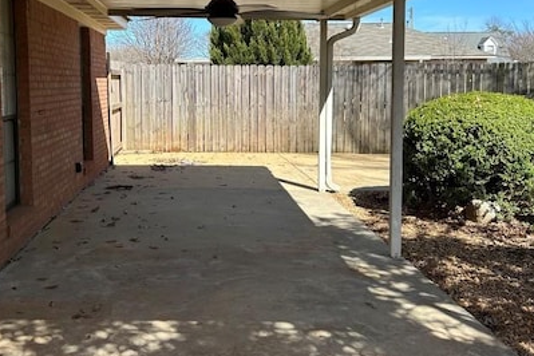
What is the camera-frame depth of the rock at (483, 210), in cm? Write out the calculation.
Edge pixels: (464, 212), (498, 212)
Actual size across the line of sight ≈ 37.5 cm
Apparent size = 498 − 464 = 34 px
Focal length ≈ 570 px
Depth = focal length × actual size / apparent size = 570 × 37.5 / 34 = 628.7 cm
